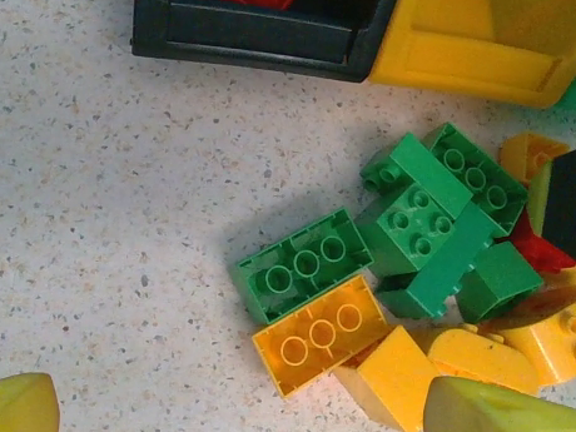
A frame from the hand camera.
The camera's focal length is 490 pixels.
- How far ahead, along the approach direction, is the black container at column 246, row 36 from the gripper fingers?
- About 178 millimetres, forward only.
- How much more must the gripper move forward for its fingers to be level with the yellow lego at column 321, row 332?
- Estimated 115 millimetres.
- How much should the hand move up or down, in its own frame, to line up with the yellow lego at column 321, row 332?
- It's 78 millimetres down in the gripper's frame.
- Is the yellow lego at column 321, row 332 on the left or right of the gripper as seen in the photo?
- Right!
